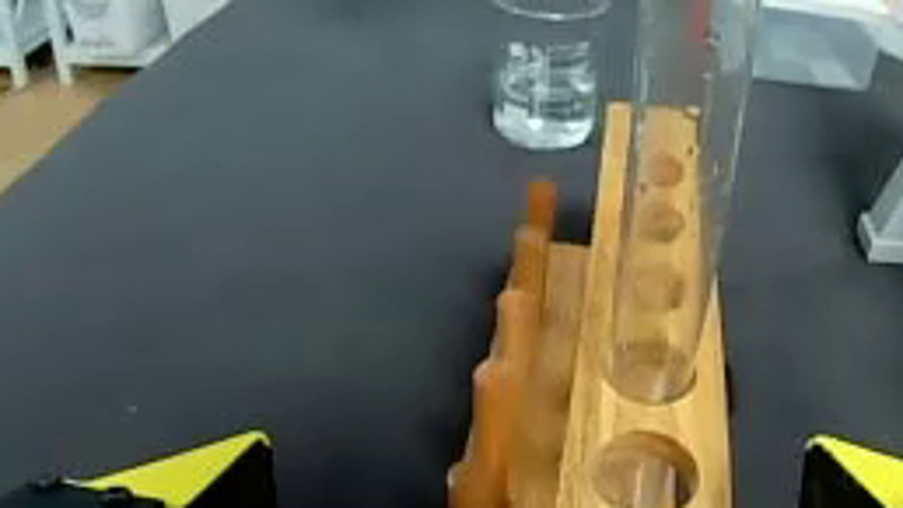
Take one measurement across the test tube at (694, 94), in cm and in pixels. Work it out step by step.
Actual size ≈ 1.9 cm
Endpoints: (630, 89), (745, 98)
Apparent size = sqrt((745 - 630)^2 + (98 - 89)^2) = 115 px
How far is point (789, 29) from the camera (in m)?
0.491
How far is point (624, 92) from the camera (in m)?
0.488
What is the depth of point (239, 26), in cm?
56.6
